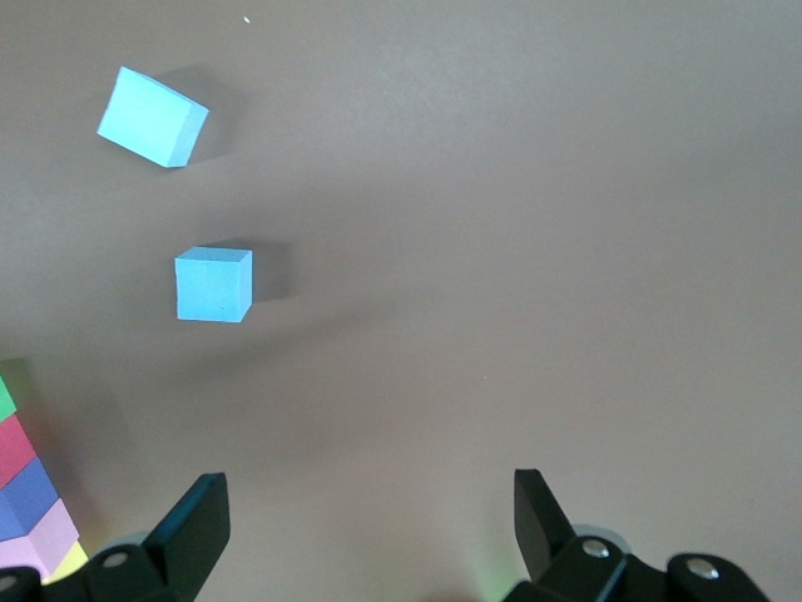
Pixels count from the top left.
- sideways alignment to the light blue block at pixel <152, 119>: 20.2 cm left.
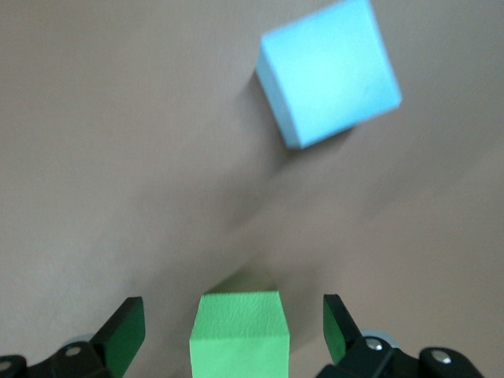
- sideways alignment to the light blue block at pixel <324, 71>: 4.9 cm right.
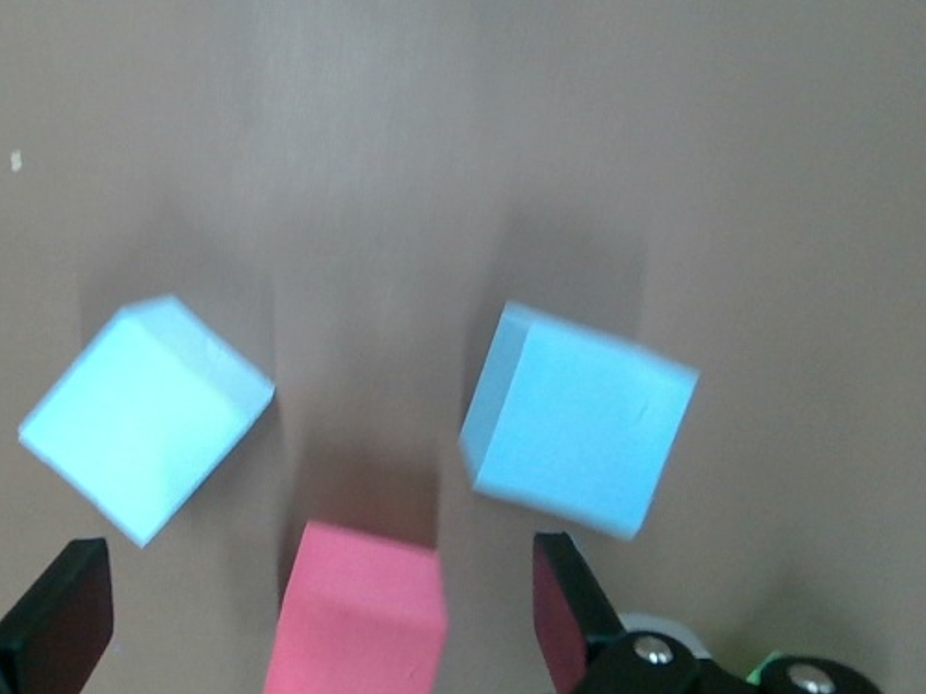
- sideways alignment to the light blue block at pixel <156, 399>: 6.3 cm left.
